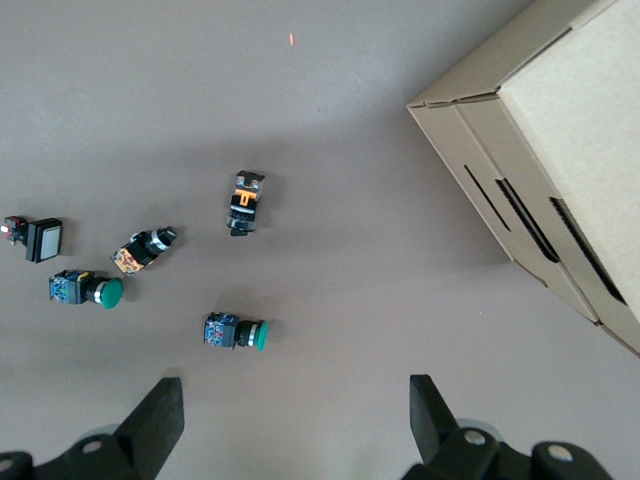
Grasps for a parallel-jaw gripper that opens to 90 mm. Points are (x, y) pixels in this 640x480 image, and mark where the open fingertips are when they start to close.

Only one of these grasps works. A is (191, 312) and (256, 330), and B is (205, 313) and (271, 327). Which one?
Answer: B

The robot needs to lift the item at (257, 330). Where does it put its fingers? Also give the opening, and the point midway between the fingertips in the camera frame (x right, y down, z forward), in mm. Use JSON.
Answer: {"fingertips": [[234, 351], [251, 308]], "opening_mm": 71, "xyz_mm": [-107, 119, 522]}

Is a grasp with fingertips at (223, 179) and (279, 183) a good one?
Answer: Yes

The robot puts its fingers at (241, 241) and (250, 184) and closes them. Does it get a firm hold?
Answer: No

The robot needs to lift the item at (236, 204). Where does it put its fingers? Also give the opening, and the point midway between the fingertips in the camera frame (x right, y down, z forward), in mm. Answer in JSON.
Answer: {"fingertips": [[226, 199], [267, 208]], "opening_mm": 50, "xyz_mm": [-91, -45, 468]}

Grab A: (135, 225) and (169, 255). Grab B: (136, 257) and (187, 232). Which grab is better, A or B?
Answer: A

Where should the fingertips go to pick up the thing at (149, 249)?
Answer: [[130, 227], [164, 262]]

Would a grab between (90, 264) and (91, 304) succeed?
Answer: Yes

